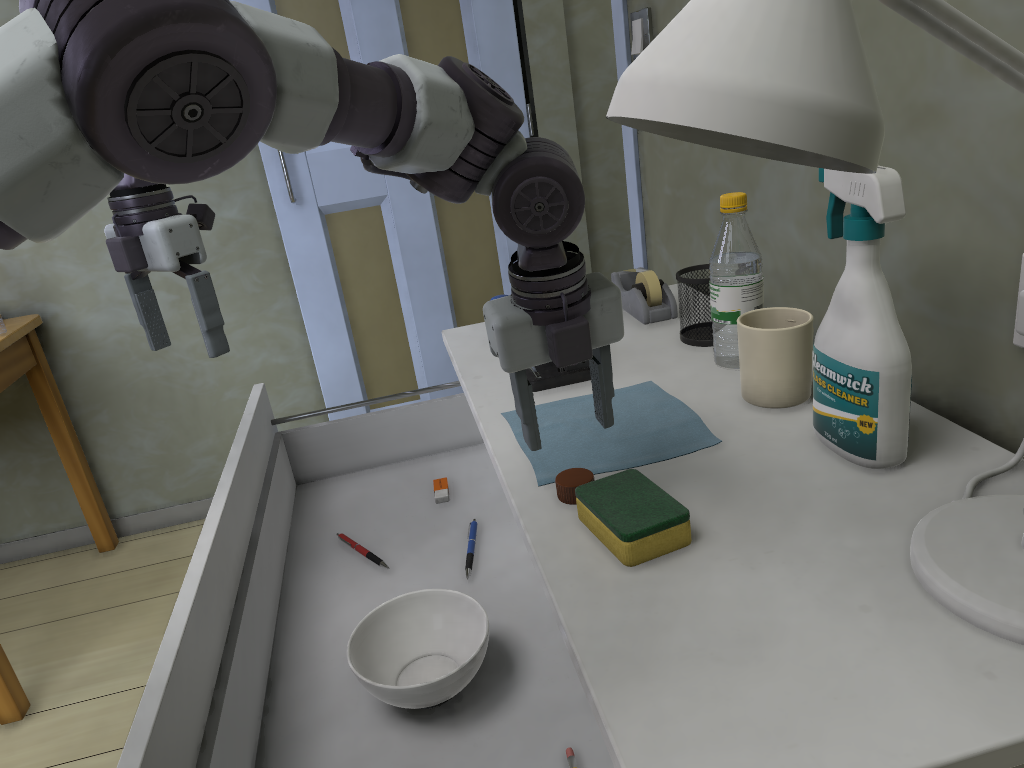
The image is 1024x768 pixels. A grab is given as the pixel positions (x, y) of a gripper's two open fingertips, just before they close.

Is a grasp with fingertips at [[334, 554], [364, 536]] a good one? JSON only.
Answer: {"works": true}

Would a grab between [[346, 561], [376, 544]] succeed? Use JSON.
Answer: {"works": true}

